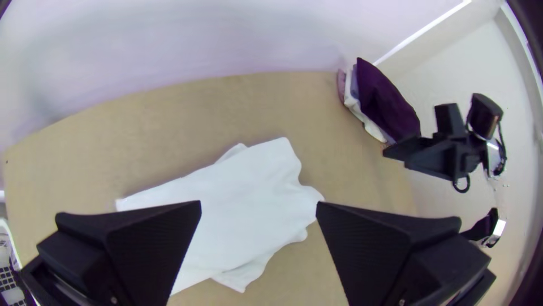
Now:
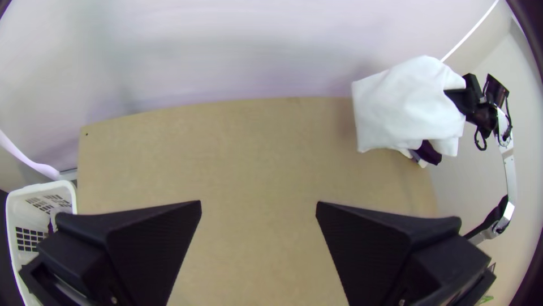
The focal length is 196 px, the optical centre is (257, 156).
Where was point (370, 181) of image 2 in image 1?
[337, 179]
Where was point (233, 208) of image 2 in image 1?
hidden
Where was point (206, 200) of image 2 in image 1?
hidden
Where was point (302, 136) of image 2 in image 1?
[246, 129]
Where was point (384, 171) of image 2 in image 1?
[355, 163]
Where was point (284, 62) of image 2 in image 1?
[222, 31]
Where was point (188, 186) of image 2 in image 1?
hidden
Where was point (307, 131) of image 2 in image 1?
[253, 122]
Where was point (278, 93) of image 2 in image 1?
[219, 71]
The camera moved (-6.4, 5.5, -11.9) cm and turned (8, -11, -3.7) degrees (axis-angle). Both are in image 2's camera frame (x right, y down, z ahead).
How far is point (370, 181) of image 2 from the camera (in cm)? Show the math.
Same point in image 1: (337, 179)
Lens distortion: too large to triangulate
Depth by eye ≈ 50.8 cm
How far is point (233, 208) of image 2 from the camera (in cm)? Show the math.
Same point in image 1: hidden, so can't triangulate
Depth by eye ≈ 38.6 cm
